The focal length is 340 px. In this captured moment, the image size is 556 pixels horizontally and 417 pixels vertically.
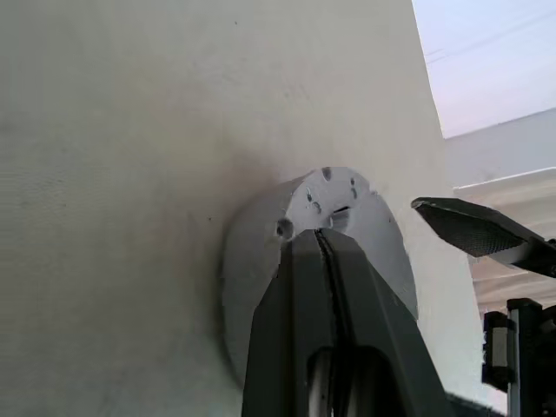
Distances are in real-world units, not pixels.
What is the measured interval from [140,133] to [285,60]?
88 millimetres

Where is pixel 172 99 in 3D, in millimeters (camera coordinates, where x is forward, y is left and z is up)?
(96, 30, 32)

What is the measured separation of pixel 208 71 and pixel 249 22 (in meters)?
0.04

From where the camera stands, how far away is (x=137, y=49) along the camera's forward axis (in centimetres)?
8.9

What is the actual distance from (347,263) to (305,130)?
95mm

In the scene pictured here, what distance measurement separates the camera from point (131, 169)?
82 millimetres

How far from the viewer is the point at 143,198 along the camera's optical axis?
3.30 inches

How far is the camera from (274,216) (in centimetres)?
9.8

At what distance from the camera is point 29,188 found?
64 mm

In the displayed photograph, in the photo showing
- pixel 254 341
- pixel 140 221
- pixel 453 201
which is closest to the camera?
pixel 254 341

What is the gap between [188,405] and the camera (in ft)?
0.27

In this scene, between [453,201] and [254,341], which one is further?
[453,201]

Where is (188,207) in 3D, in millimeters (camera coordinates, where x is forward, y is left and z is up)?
(95, 25, 1)

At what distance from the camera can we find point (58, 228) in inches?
2.66

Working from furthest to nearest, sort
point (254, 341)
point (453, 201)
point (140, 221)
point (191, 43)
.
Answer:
point (453, 201) > point (191, 43) > point (140, 221) > point (254, 341)

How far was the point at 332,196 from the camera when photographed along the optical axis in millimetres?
129

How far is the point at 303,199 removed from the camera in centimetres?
11.5

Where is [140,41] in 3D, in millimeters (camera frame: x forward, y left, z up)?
(90, 37, 46)

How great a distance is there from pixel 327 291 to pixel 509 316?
13.3 centimetres

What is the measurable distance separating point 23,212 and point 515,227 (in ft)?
0.60

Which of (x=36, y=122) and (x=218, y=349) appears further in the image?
(x=218, y=349)

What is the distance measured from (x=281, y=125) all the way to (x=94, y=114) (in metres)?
0.08

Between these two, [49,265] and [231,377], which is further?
[231,377]
